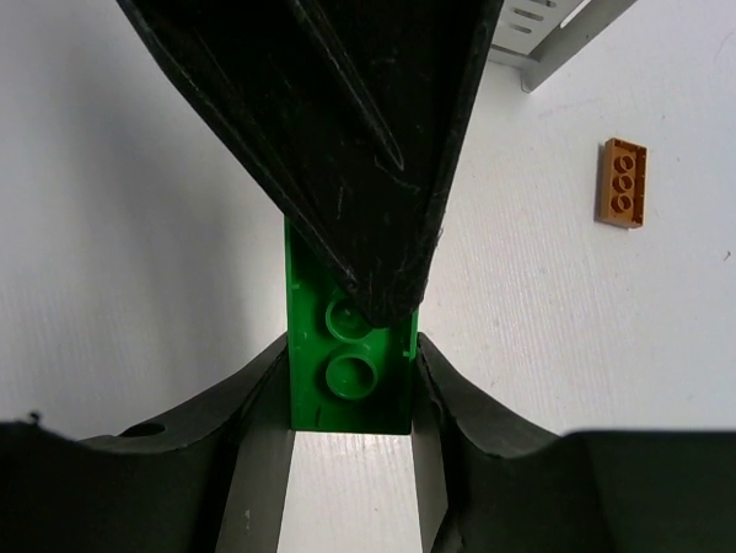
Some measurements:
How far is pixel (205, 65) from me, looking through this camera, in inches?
The depth is 3.3 in.
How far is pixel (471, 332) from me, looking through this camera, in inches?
The depth is 12.8 in.
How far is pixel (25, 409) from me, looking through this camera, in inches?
The depth is 10.0 in.
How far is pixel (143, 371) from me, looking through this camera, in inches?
The depth is 10.7 in.
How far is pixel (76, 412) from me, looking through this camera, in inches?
The depth is 10.2 in.
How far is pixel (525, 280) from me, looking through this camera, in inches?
The depth is 13.4 in.
